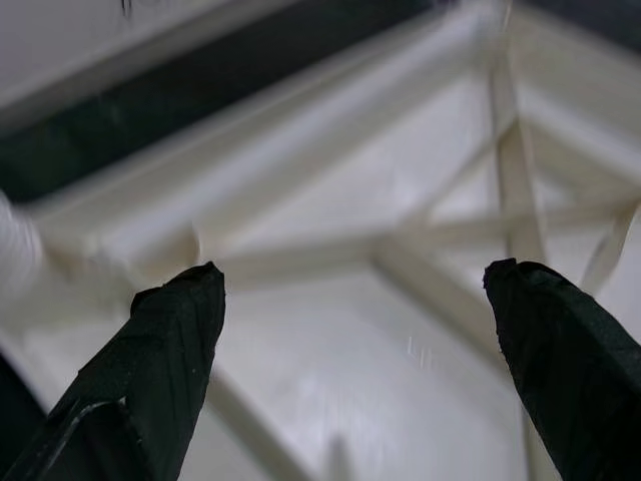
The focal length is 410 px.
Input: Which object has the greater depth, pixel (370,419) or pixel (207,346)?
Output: pixel (370,419)
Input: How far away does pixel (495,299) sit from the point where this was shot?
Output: 3.8 inches
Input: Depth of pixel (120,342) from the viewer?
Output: 2.6 inches
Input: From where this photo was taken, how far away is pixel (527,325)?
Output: 3.2 inches
